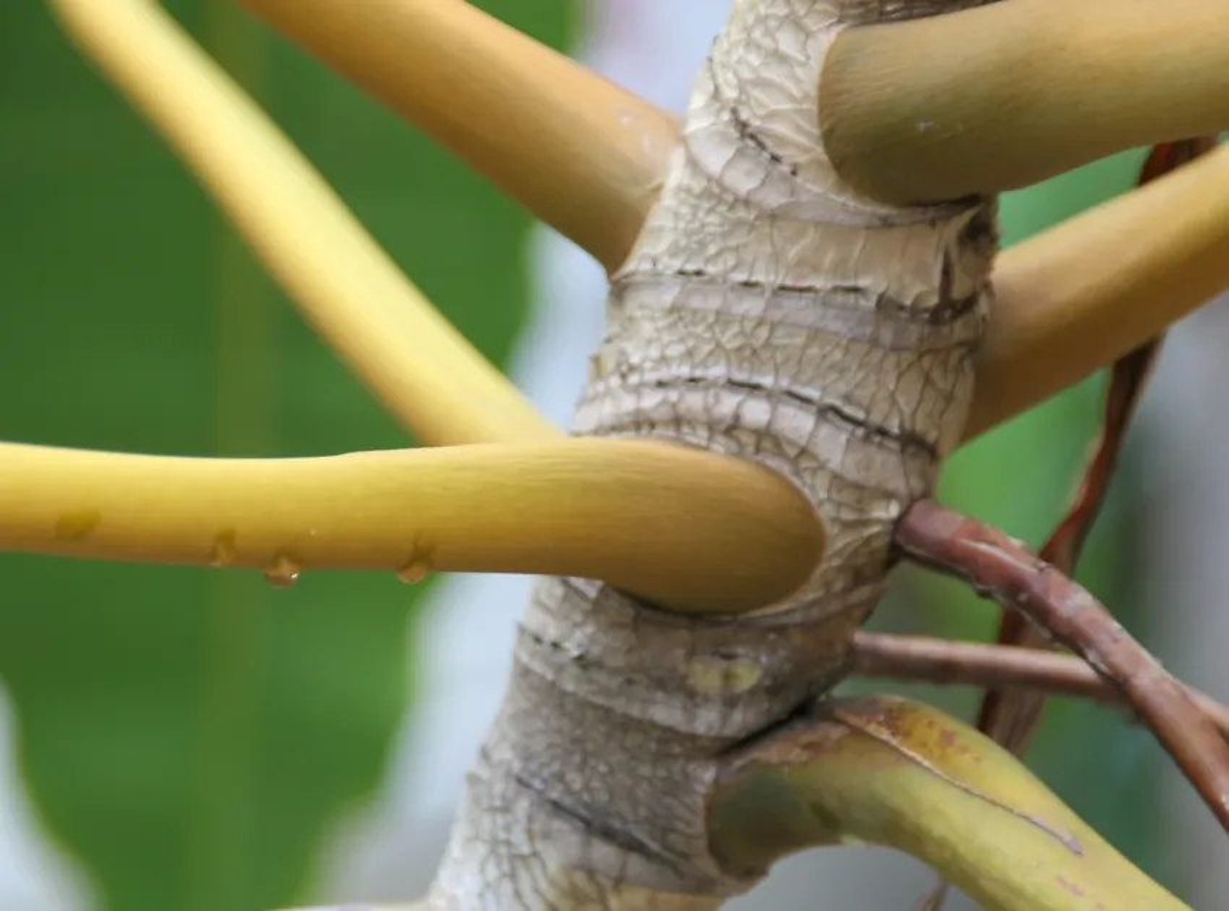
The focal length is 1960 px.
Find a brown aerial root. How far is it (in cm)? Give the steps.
Position in the image: (1086, 501)
Edge pixels: (1004, 743), (1203, 136)
Span in the image = sqrt((1203 - 1004)^2 + (743 - 136)^2) = 639 px
Actual span: about 11.0 cm
Distance from the camera = focal length * actual span / span in the image = 1960 * 11.0 / 639 = 33.7 cm
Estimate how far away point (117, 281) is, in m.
0.431
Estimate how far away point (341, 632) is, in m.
0.457
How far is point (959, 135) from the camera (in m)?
0.269
